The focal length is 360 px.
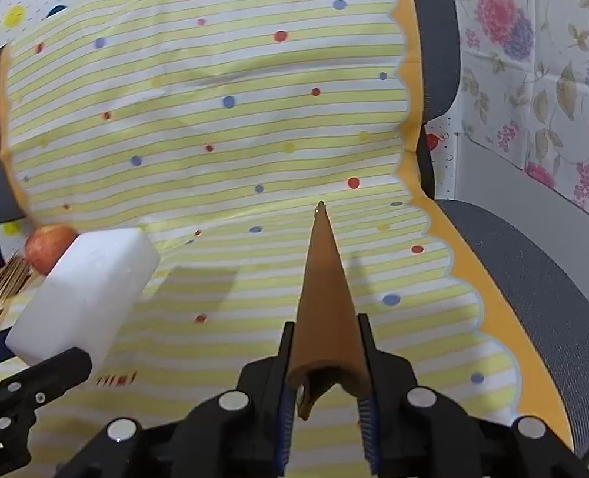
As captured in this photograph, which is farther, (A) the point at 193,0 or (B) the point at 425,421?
(A) the point at 193,0

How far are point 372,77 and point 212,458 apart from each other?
0.41 m

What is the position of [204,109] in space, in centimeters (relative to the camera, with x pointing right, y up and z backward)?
(-10.6, 15.0, -39.5)

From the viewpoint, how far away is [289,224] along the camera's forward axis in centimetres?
42.7

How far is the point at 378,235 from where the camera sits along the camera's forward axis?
1.223 feet

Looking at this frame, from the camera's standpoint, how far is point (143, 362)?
0.25 m

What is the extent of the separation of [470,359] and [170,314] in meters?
0.25

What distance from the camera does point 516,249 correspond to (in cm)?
29.5

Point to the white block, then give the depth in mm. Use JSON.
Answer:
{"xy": [87, 295], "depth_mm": 168}

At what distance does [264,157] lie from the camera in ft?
1.43

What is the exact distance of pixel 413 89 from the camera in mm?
380

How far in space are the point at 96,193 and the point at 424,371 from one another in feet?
1.42

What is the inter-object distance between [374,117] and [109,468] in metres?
0.42

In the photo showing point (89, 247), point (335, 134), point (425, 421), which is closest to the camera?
point (425, 421)

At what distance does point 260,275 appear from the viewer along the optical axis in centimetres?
34.9

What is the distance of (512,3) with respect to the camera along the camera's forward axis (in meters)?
0.41

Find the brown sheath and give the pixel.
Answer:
(326, 313)

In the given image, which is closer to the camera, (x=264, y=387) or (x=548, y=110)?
(x=264, y=387)

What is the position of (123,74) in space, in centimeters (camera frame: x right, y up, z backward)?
(-20.6, 19.4, -36.7)
